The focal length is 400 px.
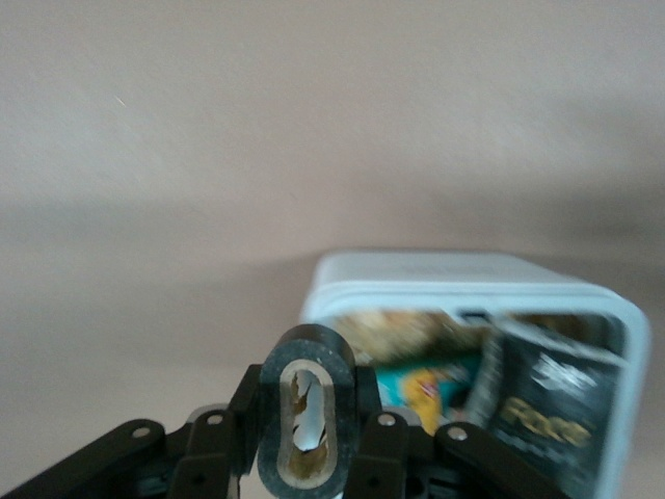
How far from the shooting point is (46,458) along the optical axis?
1.028 feet

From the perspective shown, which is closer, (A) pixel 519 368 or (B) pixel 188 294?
(A) pixel 519 368

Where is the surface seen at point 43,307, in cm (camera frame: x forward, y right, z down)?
(29.1, -21.4, 3.9)

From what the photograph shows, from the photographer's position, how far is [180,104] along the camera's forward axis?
26.7 centimetres

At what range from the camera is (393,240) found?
0.935ft

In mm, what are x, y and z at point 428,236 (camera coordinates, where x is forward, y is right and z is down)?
(285, 66, -12)

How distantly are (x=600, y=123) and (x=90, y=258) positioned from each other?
0.366m

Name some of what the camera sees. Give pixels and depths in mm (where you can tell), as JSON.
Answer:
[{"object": "bin", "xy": [468, 273]}, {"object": "black tape roll", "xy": [306, 359], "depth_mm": 139}]

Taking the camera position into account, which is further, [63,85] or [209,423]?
[63,85]

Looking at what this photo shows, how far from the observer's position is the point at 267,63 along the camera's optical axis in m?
0.262

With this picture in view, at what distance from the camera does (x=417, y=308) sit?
0.554ft

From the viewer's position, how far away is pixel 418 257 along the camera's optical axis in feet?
0.845

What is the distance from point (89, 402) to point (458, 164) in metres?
0.325

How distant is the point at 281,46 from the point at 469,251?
0.188m

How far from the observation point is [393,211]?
281 mm

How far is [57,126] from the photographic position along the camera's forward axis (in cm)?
26.8

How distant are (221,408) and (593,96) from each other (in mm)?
297

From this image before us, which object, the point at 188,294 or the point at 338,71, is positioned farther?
the point at 188,294
